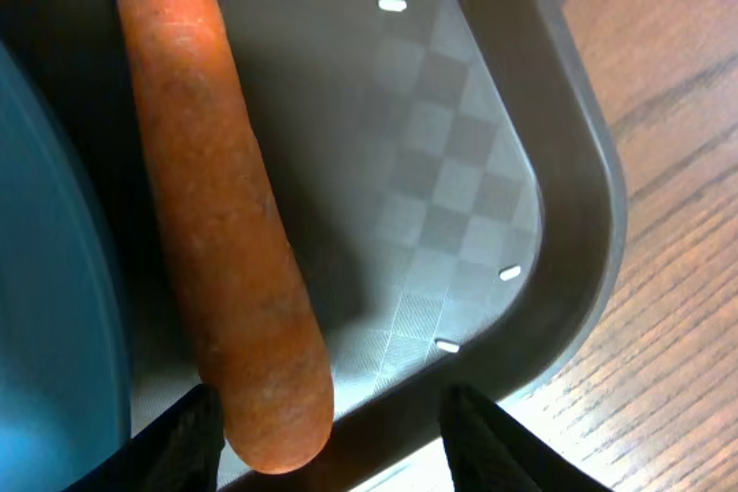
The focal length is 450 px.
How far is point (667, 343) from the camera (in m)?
0.143
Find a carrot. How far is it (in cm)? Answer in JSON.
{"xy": [237, 280], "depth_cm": 9.0}
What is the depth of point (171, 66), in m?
0.088
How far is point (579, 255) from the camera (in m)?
0.122
